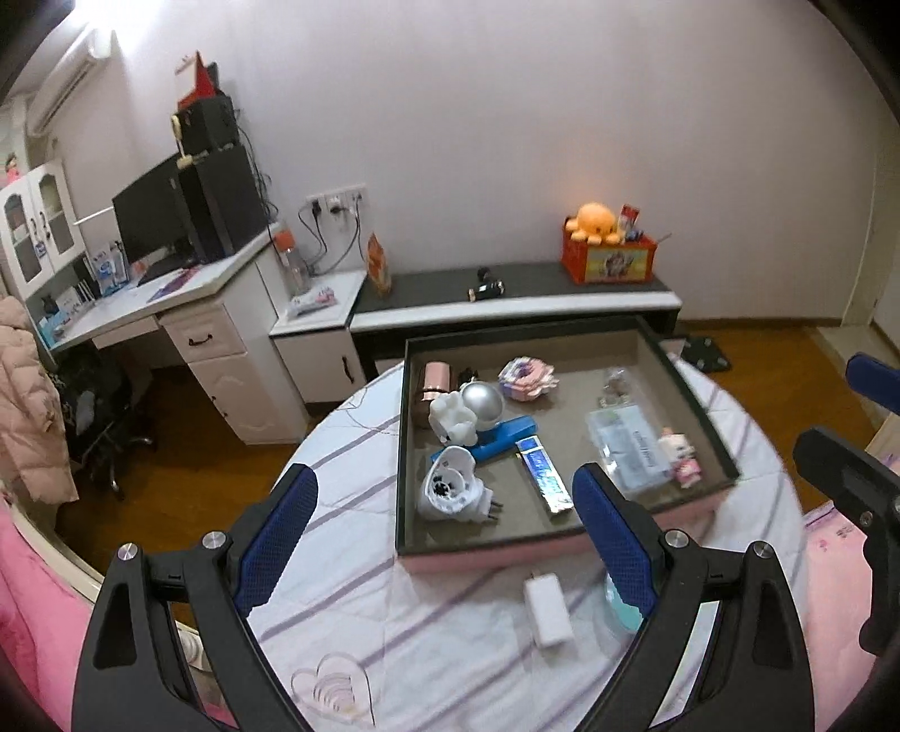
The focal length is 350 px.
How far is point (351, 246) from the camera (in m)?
1.289
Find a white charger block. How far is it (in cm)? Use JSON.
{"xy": [545, 598], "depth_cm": 18.7}
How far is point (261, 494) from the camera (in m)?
1.123
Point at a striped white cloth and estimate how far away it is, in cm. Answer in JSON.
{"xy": [370, 644], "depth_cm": 19.7}
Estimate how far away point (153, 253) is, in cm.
116.7
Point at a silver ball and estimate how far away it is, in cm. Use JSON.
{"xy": [479, 394], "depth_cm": 30.8}
